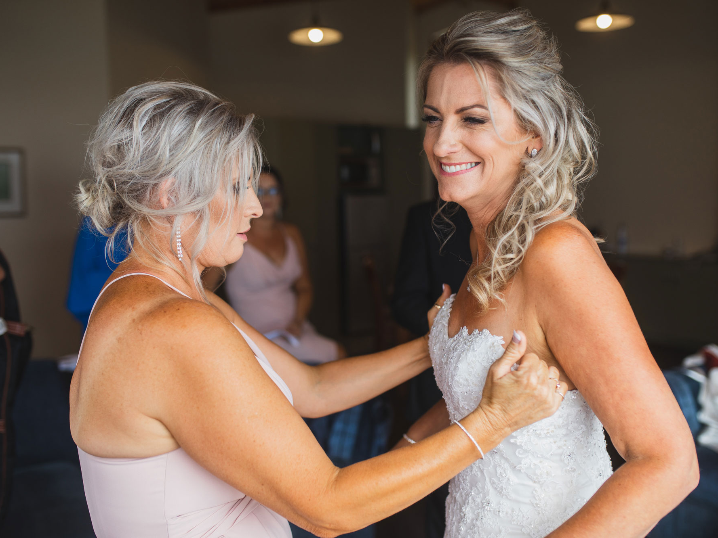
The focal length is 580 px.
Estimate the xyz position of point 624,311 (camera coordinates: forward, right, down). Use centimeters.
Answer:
(108, 50, 8)

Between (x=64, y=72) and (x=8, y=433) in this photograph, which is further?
(x=64, y=72)

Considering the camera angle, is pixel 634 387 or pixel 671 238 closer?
pixel 634 387

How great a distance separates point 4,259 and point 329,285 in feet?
15.2

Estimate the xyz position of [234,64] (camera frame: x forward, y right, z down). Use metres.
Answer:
(6.55, -1.40, -2.31)

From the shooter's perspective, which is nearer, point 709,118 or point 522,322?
point 522,322

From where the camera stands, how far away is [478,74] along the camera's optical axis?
1310mm

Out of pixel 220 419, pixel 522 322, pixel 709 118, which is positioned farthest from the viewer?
pixel 709 118

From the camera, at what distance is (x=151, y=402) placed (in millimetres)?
1062

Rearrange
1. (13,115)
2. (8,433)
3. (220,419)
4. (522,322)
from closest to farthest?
(220,419), (522,322), (8,433), (13,115)

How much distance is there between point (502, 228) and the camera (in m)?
1.34

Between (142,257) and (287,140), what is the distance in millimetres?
5339

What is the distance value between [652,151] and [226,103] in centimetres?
687

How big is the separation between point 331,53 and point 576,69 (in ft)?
10.6

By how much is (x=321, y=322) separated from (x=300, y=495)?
5.80 m

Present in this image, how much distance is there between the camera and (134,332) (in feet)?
3.51

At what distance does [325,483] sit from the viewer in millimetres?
1060

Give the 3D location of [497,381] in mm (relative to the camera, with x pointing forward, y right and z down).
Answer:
(1133, 274, 222)

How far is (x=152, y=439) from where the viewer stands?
1112mm

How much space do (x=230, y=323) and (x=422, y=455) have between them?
44 centimetres

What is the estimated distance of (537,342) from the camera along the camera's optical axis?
1.21 metres

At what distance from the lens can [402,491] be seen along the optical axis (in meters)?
1.08

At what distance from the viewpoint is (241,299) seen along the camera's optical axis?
3949mm
